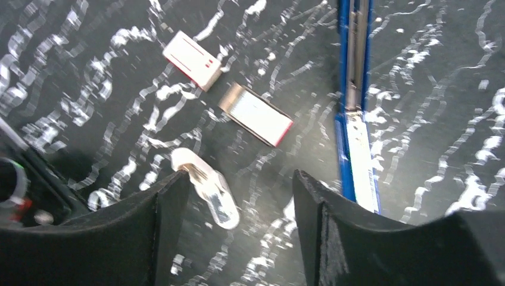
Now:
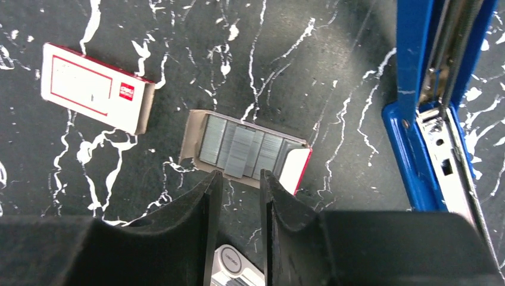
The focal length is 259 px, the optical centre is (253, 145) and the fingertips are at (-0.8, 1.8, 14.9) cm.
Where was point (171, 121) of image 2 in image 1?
[222, 89]
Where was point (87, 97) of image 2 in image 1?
[186, 60]
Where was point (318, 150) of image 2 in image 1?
[294, 128]
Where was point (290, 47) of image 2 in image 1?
[296, 70]
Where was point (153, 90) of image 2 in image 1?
[221, 70]
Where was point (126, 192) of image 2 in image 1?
[174, 123]
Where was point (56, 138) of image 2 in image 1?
[150, 79]
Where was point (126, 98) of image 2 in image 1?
[206, 66]
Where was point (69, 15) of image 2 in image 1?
[196, 25]
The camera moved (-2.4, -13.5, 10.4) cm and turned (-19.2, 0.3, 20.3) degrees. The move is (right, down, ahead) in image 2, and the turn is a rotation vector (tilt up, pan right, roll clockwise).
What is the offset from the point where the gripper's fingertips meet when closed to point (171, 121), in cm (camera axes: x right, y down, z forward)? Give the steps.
In image 1: (222, 89)
Lens distortion: small
Without the rotation = (222, 89) rotated by (19.2, -0.3, -20.3) degrees = (180, 7)
Disparity in y = 7 - 121 = -114 px
Pixels from centre = 7 - 145 = -138 px
Depth = (focal length × move down - pixels from centre × move ahead) / disparity = (259 × (-13.5) - (-138) × 10.4) / (-114) = (-3496.5 - (-1435.2)) / (-114) = -2061.3 / (-114) = 18.1 cm
Right of the camera = (x - centre x) × depth / focal length = (171 - 253) × 18.1 / 259 = -5.7 cm
Down from the camera = (y - centre y) × depth / focal length = (121 - 145) × 18.1 / 259 = -1.7 cm
Offset = (right, down, depth) - fingertips = (-5.7, -1.7, 18.1) - (-0.8, 1.8, 14.9) = (-4.9, -3.5, 3.2) cm
If I closed now, would that point be between the fingertips? no
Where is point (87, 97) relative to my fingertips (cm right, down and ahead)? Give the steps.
In image 1: (186, 60)
Lens distortion: small
Without the rotation = (186, 60) rotated by (19.2, -0.3, -20.3) degrees = (126, -14)
Disparity in y = -14 - 97 = -111 px
Pixels from centre = -14 - 145 = -159 px
Depth = (focal length × move down - pixels from centre × move ahead) / disparity = (259 × (-13.5) - (-159) × 10.4) / (-111) = (-3496.5 - (-1653.6)) / (-111) = -1842.9 / (-111) = 16.6 cm
Right of the camera = (x - centre x) × depth / focal length = (87 - 253) × 16.6 / 259 = -10.6 cm
Down from the camera = (y - centre y) × depth / focal length = (97 - 145) × 16.6 / 259 = -3.1 cm
Offset = (right, down, depth) - fingertips = (-10.6, -3.1, 16.6) - (-0.8, 1.8, 14.9) = (-9.8, -4.9, 1.7) cm
If I closed now, would that point be between the fingertips? no
